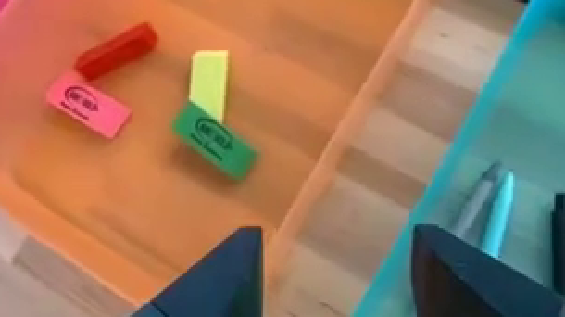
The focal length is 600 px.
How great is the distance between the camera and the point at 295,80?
1.140ft

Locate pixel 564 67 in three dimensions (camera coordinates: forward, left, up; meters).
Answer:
(0.330, -0.157, 0.051)

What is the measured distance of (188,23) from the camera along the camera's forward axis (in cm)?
36.8

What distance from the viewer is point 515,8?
34.6 cm

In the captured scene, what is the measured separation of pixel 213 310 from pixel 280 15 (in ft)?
1.009

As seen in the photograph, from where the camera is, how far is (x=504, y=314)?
0.071m

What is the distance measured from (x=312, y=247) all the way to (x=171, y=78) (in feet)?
0.429

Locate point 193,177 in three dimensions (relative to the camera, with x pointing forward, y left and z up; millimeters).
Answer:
(338, 50, -10)

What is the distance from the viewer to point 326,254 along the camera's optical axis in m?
0.317

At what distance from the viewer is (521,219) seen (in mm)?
309

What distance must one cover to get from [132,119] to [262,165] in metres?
0.083

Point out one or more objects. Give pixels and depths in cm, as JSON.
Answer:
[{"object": "erasers", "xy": [93, 104], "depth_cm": 35.0}]

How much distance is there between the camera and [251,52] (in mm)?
356

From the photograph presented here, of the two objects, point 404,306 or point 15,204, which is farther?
point 15,204

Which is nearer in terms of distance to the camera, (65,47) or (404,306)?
(404,306)

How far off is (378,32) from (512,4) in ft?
0.261

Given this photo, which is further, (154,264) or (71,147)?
(71,147)

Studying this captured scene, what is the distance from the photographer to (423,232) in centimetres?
10.2
